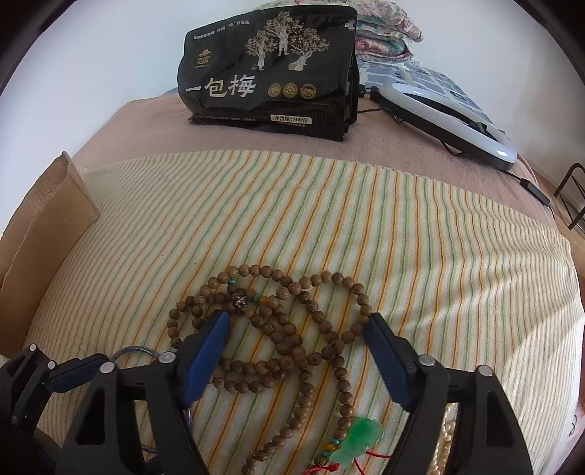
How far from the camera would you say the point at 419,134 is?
9.0in
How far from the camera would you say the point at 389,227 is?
5.7in
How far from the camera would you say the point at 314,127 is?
8.2in
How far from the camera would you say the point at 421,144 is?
8.4in
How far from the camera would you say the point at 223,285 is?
5.0in
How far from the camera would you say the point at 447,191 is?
6.4in
